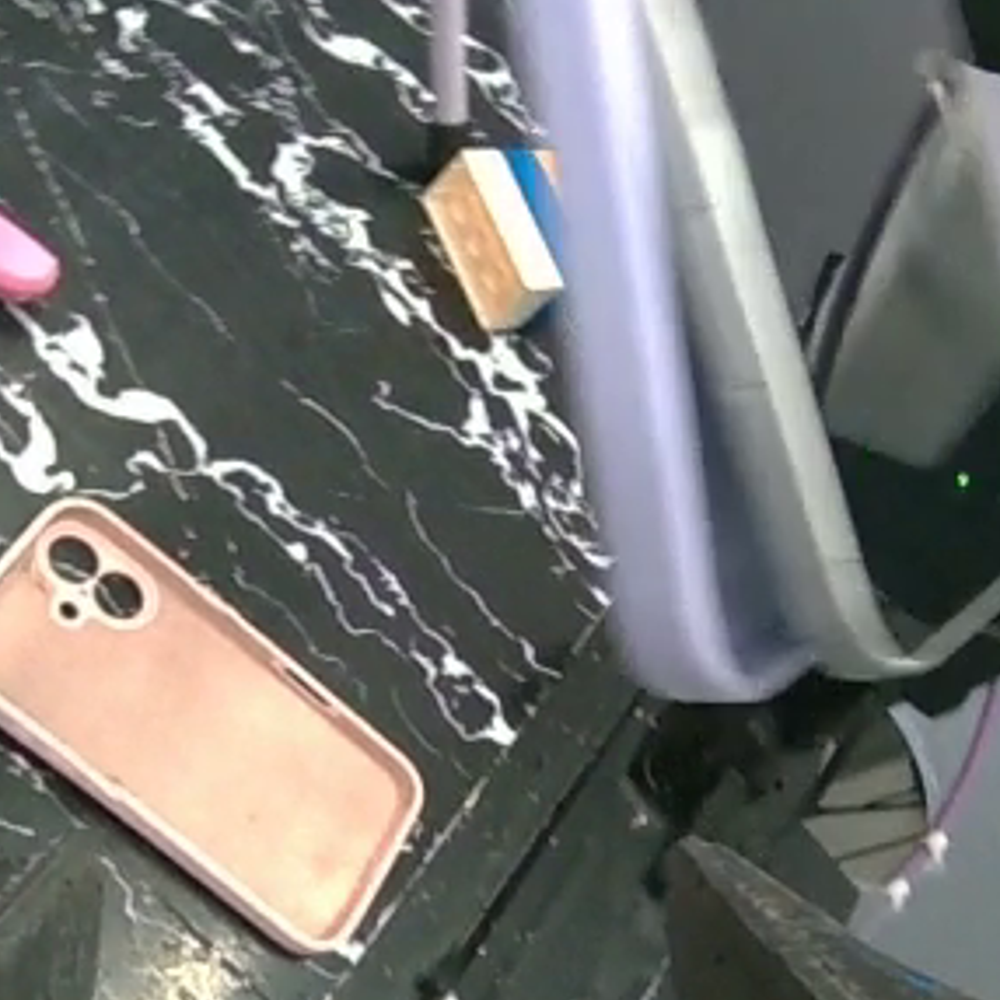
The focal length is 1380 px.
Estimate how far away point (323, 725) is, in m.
0.449
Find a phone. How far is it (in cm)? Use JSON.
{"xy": [92, 652], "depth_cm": 41.3}
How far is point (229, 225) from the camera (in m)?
0.504
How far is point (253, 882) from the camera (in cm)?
41.6
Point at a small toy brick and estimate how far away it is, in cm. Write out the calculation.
Position in the image: (487, 225)
Endpoints: (487, 150), (498, 332)
Apparent span = √((498 − 487)² + (332 − 150)²) = 182 px
True span ≈ 7.2 cm
Distance from the camera = focal length × true span / apparent span = 1380 × 7.2 / 182 = 54.6 cm
